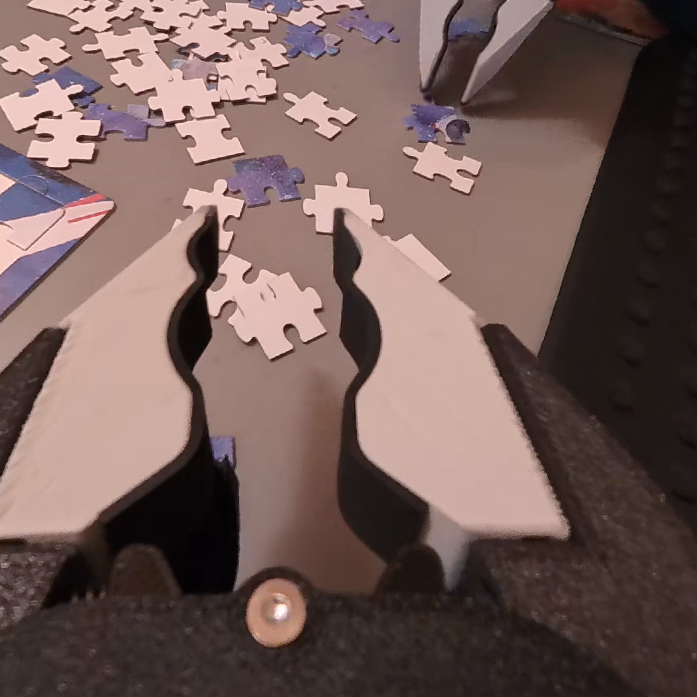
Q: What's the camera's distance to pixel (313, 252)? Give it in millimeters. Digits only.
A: 239
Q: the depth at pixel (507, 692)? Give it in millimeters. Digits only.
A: 54
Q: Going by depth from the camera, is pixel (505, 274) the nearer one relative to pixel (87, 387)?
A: nope
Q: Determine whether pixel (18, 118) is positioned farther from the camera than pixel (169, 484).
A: yep
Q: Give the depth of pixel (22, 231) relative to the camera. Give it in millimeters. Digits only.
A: 211
